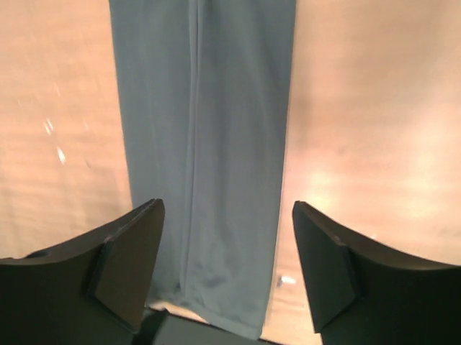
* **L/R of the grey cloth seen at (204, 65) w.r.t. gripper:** left
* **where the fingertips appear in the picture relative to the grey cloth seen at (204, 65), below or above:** below
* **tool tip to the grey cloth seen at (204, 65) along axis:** 7 inches
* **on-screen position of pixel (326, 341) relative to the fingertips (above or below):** below
